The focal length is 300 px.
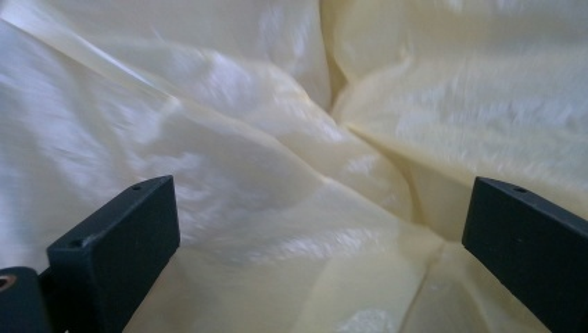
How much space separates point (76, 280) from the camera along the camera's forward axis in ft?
0.176

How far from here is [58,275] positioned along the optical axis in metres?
0.054

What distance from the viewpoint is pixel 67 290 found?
0.054 metres

